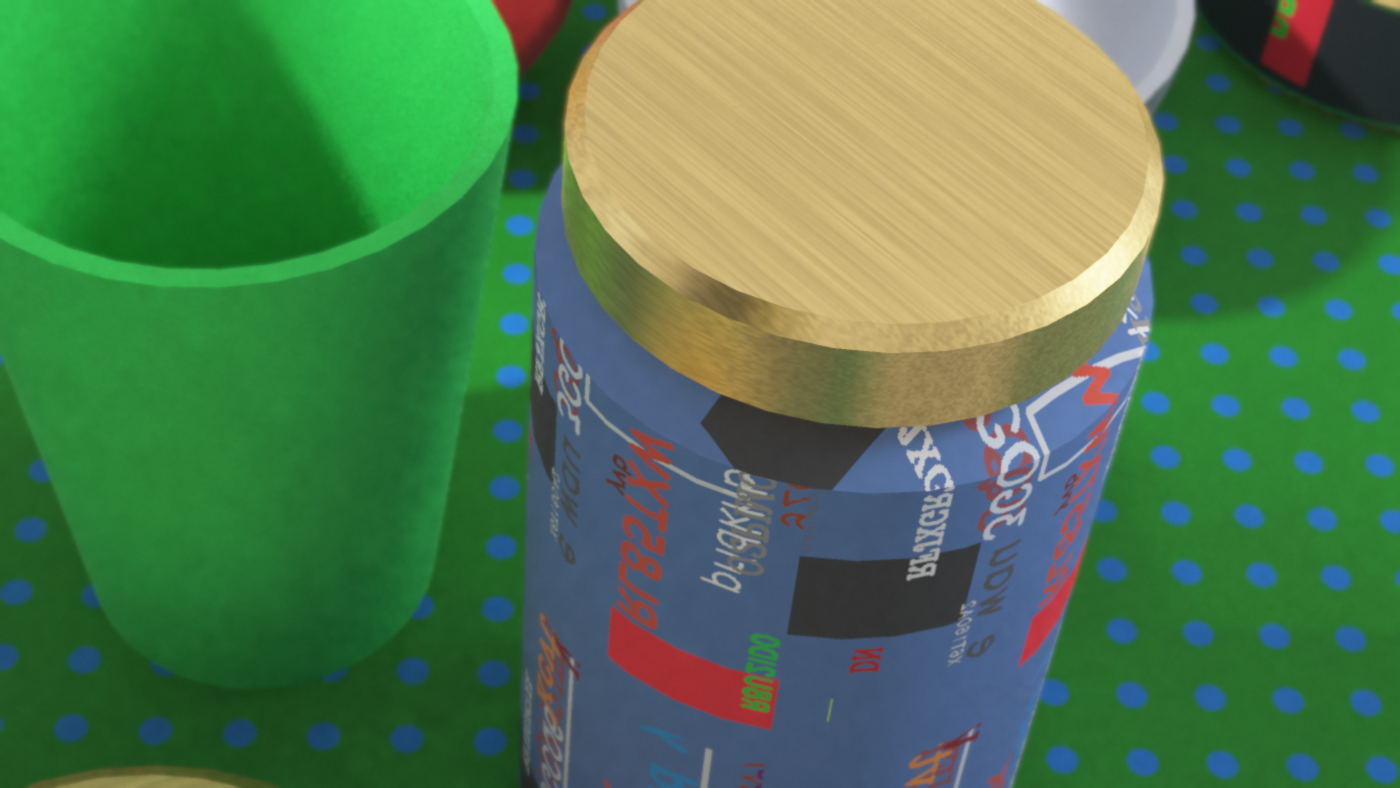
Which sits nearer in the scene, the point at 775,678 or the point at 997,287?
the point at 997,287

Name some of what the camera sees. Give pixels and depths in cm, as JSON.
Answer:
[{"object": "jar", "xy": [823, 388], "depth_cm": 23.8}]

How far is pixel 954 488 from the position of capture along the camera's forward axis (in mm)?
247

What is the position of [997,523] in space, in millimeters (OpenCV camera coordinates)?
(32, 14, 255)

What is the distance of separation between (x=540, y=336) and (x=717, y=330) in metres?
0.034

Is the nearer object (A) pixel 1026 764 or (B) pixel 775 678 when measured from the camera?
(B) pixel 775 678

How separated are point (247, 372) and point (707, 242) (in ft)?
0.260

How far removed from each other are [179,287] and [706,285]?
2.95 inches

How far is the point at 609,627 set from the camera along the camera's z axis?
278mm

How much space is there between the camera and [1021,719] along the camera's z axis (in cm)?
30.1

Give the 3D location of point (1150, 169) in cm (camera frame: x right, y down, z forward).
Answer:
(4.7, -2.4, 25.2)

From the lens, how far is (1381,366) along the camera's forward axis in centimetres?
42.0

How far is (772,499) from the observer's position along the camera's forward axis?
247 millimetres

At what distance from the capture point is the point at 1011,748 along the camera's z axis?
30.5cm

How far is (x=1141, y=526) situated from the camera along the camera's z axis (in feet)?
1.284

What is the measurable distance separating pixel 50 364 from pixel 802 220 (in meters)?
0.109

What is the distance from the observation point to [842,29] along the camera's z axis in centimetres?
26.3

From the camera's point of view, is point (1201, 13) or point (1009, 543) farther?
point (1201, 13)
